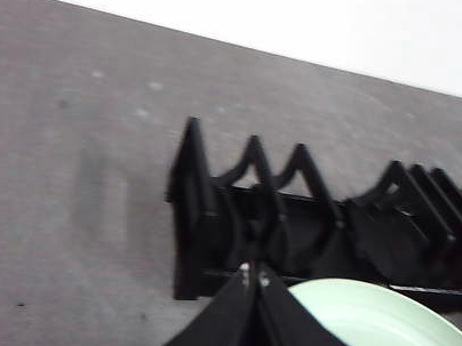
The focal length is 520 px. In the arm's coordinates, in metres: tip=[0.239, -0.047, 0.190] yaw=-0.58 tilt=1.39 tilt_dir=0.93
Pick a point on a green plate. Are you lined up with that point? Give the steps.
Green plate: pixel (393, 343)
Where the gripper would land if lowered straight down: below the picture
Gap right in the picture ≈ 0.163 m
Gap up in the picture ≈ 0.171 m
Picture right, in the arm's axes = (cos(yaw), sin(yaw)) = (cos(-0.58), sin(-0.58)) = (0.836, -0.548)
Picture up, in the arm's axes = (-sin(yaw), cos(yaw)) = (0.548, 0.836)
Move = gap right × picture right + gap up × picture up = 0.163 × (0.836, -0.548) + 0.171 × (0.548, 0.836) = (0.230, 0.054) m
Target = tip + move = (0.239, -0.047) + (0.230, 0.054) = (0.469, 0.007) m
Length of the move = √(0.230² + 0.054²) = 0.236 m
Lined up (within 0.02 m)? 0.236 ≥ 0.02, so no
